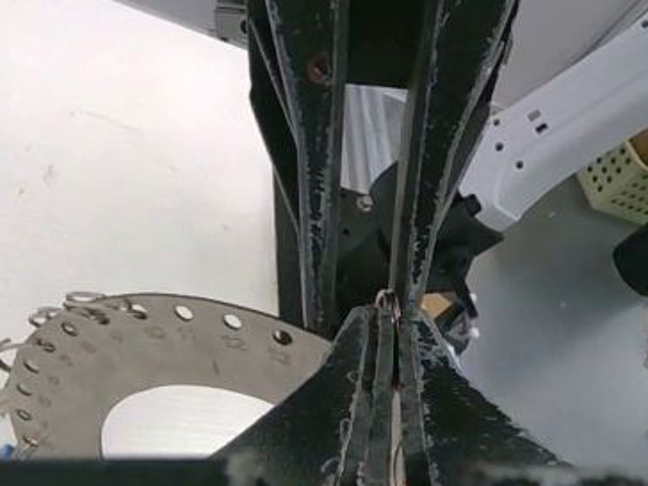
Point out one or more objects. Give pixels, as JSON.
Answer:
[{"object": "grey perforated keyring", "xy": [121, 339]}]

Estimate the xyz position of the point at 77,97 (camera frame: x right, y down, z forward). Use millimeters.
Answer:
(-181, -108, 591)

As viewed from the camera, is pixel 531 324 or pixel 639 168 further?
pixel 639 168

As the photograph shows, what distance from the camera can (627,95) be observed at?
0.461 meters

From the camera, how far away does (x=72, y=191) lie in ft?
1.784

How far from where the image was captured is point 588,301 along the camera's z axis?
30.18 inches

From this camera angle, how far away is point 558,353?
70.0 cm

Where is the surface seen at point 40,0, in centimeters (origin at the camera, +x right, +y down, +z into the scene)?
(-22.2, -19.1, 63.1)

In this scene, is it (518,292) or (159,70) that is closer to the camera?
(159,70)

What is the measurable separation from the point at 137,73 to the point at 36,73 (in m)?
0.081

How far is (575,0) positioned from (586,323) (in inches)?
12.95

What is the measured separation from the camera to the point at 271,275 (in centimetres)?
58.6

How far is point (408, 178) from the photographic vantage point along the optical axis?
0.157 meters

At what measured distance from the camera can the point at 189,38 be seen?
69.1 centimetres

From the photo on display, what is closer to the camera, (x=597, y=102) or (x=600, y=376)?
(x=597, y=102)

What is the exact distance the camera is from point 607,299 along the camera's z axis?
2.579 feet

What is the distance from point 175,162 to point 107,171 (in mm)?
55

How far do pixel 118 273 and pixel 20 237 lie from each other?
63 mm
